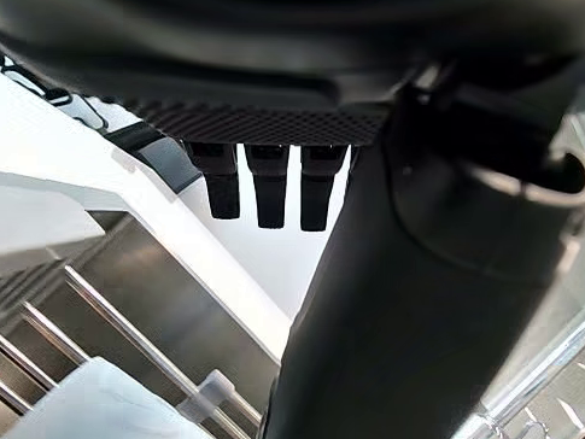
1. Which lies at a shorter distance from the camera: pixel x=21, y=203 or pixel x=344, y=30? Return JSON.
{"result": "pixel x=344, y=30"}
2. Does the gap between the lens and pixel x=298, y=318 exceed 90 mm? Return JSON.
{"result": false}
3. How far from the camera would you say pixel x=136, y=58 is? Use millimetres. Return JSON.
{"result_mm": 48}
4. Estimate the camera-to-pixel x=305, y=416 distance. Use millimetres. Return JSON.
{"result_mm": 63}
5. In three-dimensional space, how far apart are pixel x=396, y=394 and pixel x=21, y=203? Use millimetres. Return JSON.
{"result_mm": 168}
